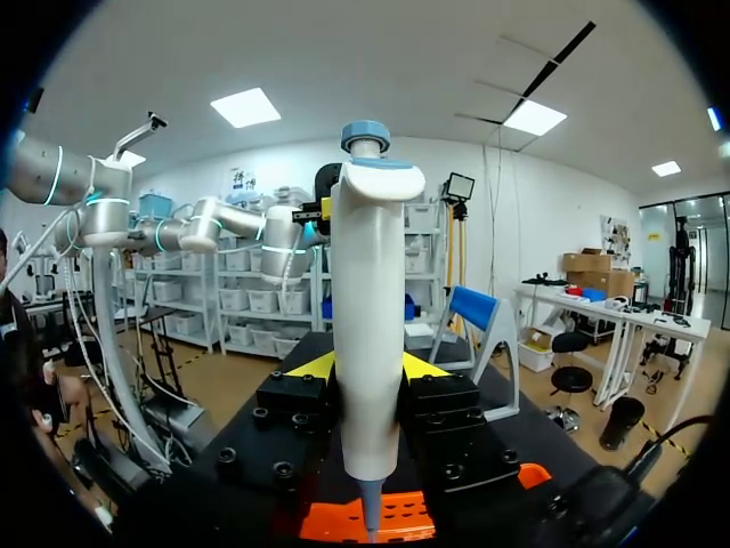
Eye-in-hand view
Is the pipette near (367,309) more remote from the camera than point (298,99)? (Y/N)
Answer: N
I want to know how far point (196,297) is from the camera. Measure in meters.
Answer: 2.715 meters
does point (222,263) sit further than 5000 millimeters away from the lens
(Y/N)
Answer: N
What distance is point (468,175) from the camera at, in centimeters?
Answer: 268.6 centimeters
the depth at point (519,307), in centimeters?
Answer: 258.3 centimeters
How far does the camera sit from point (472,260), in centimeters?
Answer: 270.2 centimeters
